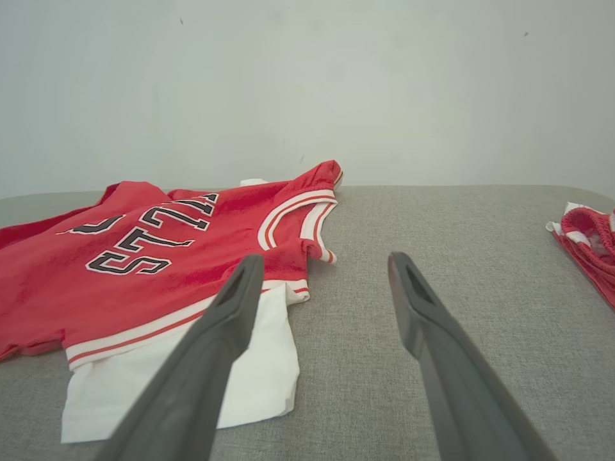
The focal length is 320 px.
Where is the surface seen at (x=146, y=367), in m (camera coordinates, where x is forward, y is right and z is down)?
(0.209, -0.106, 0.091)

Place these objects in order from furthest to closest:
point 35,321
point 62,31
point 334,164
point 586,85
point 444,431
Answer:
point 62,31
point 586,85
point 334,164
point 35,321
point 444,431

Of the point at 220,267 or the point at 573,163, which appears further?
the point at 573,163

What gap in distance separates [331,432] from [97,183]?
804 millimetres

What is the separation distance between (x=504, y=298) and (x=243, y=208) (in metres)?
0.287

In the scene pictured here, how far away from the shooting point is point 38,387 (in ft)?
0.693

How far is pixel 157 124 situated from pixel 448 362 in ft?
2.429

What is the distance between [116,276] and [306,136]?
44.8 cm

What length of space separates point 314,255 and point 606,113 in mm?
643

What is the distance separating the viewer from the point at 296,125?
2.078 feet

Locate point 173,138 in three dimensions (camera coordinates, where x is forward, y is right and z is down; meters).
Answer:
(0.688, -0.273, -0.189)

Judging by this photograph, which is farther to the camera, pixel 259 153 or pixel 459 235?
pixel 259 153

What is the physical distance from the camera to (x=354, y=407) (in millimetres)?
176

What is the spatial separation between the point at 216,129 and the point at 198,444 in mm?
671

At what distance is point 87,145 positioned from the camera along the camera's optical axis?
0.728 metres

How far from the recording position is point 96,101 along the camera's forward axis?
68.1 cm

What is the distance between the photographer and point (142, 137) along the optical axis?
0.699 meters

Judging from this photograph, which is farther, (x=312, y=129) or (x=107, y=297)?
(x=312, y=129)

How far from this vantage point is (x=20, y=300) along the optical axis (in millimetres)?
269

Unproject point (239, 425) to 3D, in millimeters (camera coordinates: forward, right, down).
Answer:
(175, -39, 112)

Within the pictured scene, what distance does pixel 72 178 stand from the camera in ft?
2.526

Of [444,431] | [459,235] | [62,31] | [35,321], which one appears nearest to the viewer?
[444,431]

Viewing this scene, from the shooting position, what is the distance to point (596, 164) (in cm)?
56.1
